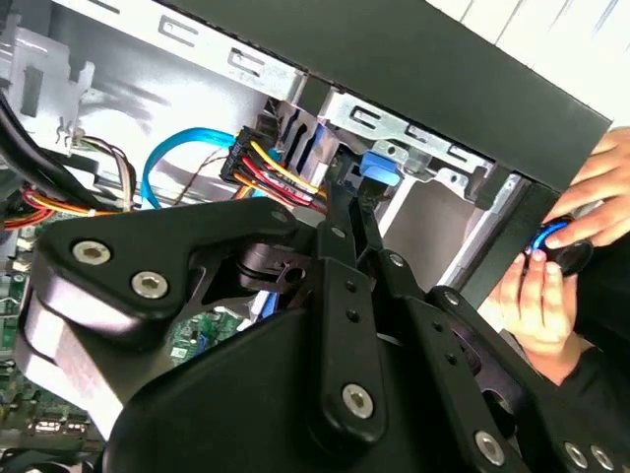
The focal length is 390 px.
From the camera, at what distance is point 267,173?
0.541ft

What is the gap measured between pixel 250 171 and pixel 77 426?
36.9cm

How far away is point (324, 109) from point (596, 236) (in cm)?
38.1

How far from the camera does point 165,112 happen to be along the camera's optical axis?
285mm

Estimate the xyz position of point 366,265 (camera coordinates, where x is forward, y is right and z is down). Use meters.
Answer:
(0.126, 0.017, 0.010)

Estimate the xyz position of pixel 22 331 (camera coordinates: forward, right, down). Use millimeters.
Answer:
(79, -60, 20)

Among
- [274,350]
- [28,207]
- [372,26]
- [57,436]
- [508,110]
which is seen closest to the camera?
[274,350]

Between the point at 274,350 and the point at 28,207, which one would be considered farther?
the point at 28,207

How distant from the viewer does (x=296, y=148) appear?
0.22m

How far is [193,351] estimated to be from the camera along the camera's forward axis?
37.5 centimetres

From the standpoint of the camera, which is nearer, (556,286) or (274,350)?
(274,350)

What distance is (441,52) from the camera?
13.5 centimetres

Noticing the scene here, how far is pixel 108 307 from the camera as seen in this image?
64 mm

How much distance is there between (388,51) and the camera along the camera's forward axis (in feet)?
0.43

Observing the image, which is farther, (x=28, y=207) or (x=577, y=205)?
(x=577, y=205)

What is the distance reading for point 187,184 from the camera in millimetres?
316

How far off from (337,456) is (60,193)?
0.20m

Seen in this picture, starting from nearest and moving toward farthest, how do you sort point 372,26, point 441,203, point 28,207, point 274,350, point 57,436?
point 274,350
point 372,26
point 441,203
point 28,207
point 57,436

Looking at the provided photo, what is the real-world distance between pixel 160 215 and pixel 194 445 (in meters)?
0.05

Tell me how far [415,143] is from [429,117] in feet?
0.04

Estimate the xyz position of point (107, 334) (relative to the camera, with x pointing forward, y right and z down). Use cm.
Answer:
(6.8, -3.6, 1.8)

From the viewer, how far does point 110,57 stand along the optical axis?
26.1cm
